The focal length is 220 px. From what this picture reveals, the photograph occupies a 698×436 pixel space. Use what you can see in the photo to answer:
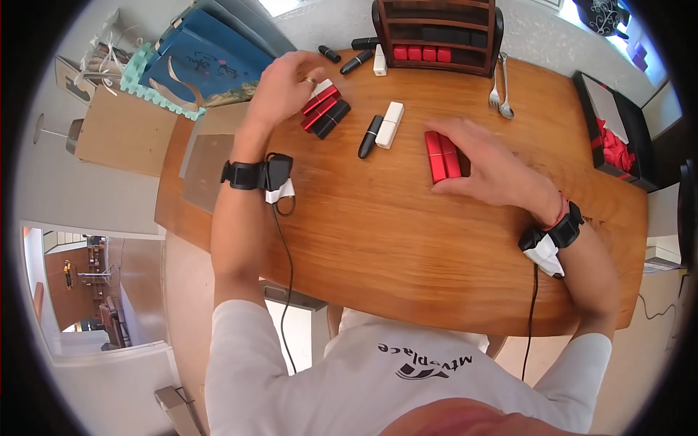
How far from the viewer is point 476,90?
29.1cm

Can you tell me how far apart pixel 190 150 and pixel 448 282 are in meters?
0.67

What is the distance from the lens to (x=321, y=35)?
1.143 ft

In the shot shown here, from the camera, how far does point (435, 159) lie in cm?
28.8

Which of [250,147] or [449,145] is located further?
[449,145]

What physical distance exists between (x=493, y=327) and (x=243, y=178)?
1.333 feet

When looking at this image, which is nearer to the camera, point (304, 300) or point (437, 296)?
point (437, 296)

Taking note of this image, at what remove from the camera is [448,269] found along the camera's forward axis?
0.937 feet

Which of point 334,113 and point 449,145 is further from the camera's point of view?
point 334,113

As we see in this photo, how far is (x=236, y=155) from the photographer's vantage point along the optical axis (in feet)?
0.81

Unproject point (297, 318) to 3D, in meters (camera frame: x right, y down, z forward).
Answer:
(-0.164, 0.281, 0.560)

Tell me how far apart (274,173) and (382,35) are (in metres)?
0.26

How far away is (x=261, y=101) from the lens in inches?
9.24

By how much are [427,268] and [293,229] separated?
0.736 ft

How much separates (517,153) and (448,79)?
0.17 metres

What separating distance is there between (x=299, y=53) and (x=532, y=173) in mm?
348

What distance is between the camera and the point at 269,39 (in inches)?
12.59

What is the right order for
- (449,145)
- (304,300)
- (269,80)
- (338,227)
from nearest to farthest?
(269,80) < (449,145) < (338,227) < (304,300)

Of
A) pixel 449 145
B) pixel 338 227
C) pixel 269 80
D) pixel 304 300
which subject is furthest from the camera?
pixel 304 300

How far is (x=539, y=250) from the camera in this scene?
8.07 inches

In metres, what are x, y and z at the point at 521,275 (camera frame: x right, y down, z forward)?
(0.241, 0.084, 0.252)

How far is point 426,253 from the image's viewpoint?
0.981 feet

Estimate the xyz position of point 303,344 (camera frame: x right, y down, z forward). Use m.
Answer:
(-0.154, 0.368, 0.558)
